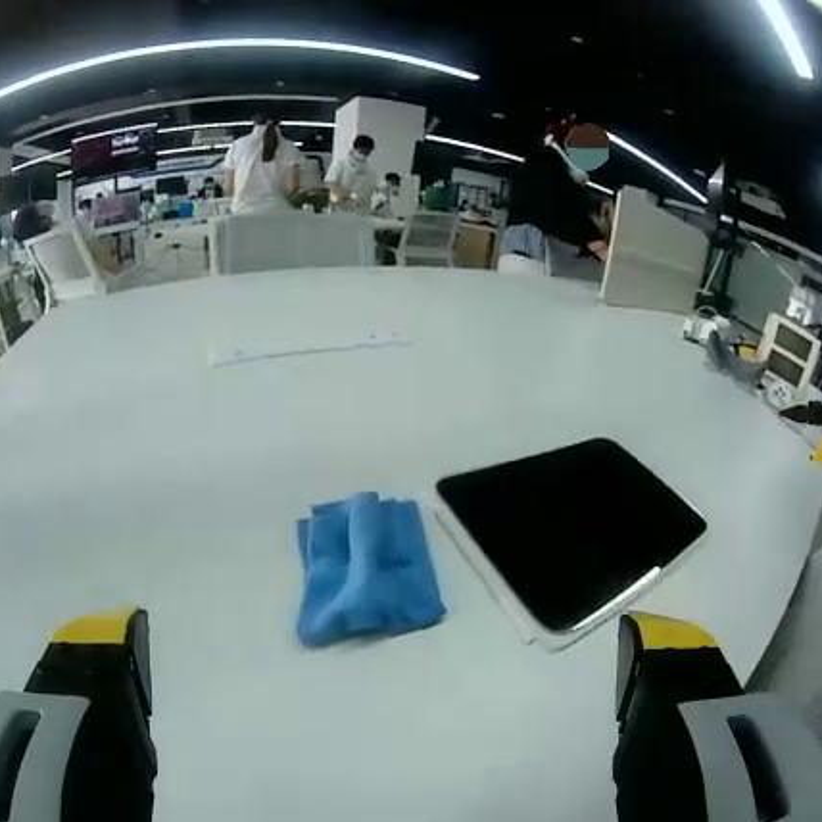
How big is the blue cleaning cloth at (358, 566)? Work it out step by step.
True span: about 8.4 cm
Edges: (304, 575), (430, 556)
Span in pixels = sqrt((430 - 304)^2 + (575 - 556)^2) = 127 px
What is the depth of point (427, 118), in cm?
384.3
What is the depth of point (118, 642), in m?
0.073
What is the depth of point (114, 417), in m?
0.418
